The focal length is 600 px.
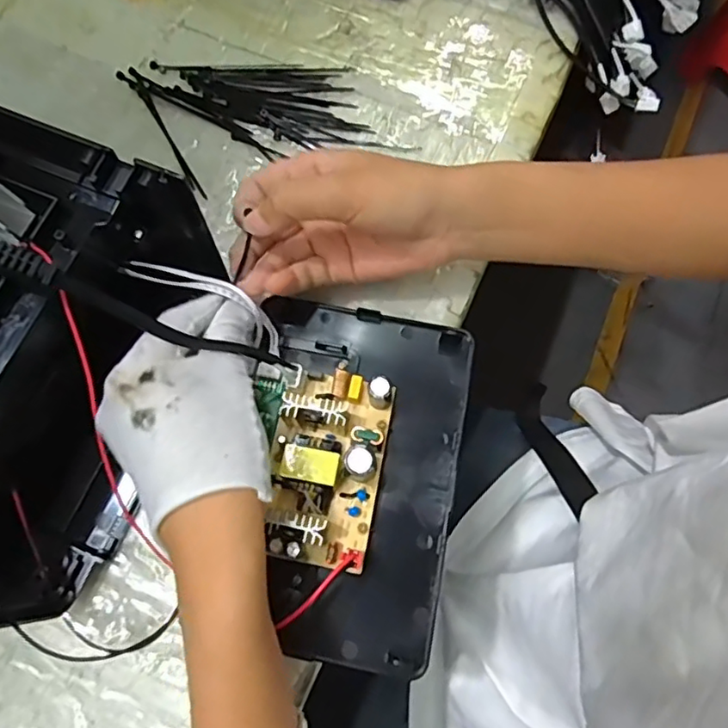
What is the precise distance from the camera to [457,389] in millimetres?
346

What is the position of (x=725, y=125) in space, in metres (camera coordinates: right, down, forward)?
(0.790, -0.521, 1.319)

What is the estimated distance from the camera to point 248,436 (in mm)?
260

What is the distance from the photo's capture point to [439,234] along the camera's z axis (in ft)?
1.070

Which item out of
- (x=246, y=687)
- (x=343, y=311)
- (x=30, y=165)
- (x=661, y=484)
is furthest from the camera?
(x=343, y=311)

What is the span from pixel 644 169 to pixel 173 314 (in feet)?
0.881

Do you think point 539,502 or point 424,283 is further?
point 539,502

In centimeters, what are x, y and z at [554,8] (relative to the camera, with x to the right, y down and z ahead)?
(13.8, -25.8, 43.7)

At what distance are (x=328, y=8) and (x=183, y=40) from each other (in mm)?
107

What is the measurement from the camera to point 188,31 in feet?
1.418

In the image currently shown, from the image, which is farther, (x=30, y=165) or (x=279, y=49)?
(x=279, y=49)

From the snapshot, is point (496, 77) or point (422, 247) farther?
point (496, 77)

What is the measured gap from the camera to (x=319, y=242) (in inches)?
13.81

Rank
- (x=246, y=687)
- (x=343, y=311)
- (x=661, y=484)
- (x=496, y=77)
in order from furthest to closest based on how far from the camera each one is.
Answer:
(x=496, y=77)
(x=343, y=311)
(x=661, y=484)
(x=246, y=687)

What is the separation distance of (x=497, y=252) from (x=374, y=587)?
0.641 feet

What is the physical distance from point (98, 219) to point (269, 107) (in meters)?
0.175

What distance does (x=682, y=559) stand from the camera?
27.9 centimetres

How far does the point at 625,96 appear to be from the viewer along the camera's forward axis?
437mm

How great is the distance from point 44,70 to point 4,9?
2.38 inches

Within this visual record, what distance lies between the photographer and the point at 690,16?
462mm

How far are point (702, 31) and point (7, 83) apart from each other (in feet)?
4.332

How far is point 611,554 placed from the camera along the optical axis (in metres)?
0.327

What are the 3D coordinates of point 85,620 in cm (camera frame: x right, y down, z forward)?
(-14.7, 13.6, 32.0)
